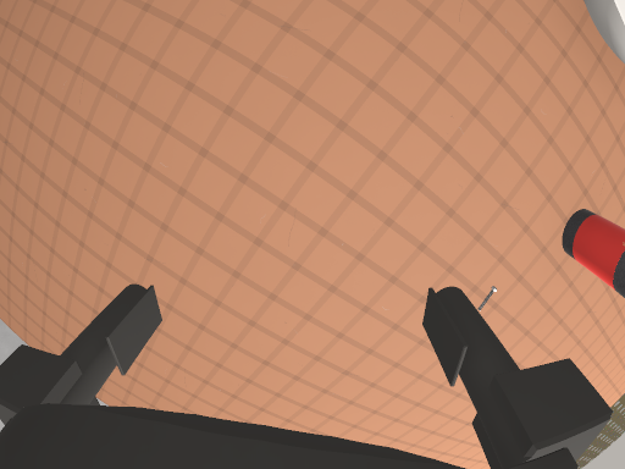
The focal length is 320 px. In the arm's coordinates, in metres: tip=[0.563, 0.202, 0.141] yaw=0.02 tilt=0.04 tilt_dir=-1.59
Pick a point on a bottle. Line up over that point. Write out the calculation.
Bottle: at (597, 247)
Spot straight below the gripper: (303, 205)
Gap right in the picture ~ 0.212 m
Gap up in the picture ~ -0.013 m
Picture right, in the arm's axes = (cos(yaw), sin(yaw)) = (cos(0.02), sin(0.02)) = (1.000, 0.020)
Picture up, in the arm's axes = (-sin(yaw), cos(yaw)) = (-0.020, 1.000)
Move = gap right * picture right + gap up * picture up = 0.212 * (1.000, 0.020) + (-0.013) * (-0.020, 1.000) = (0.212, -0.009) m
Goal = tip + move = (0.563, 0.202) + (0.212, -0.009) = (0.775, 0.193) m
Distance to move = sqrt(0.212**2 + (-0.009)**2) = 0.212 m
Already lined up (within 0.02 m)? 0.212 >= 0.02, so no
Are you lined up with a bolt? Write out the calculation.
Bolt: at (487, 297)
Spot straight below the gripper: (303, 205)
Gap right in the picture ~ 0.145 m
Gap up in the picture ~ -0.073 m
Picture right, in the arm's axes = (cos(yaw), sin(yaw)) = (cos(0.02), sin(0.02)) = (1.000, 0.020)
Picture up, in the arm's axes = (-sin(yaw), cos(yaw)) = (-0.020, 1.000)
Move = gap right * picture right + gap up * picture up = 0.145 * (1.000, 0.020) + (-0.073) * (-0.020, 1.000) = (0.146, -0.070) m
Goal = tip + move = (0.563, 0.202) + (0.146, -0.070) = (0.709, 0.132) m
Distance to move = sqrt(0.146**2 + (-0.070)**2) = 0.162 m
Lined up (within 0.02 m)? 0.162 >= 0.02, so no
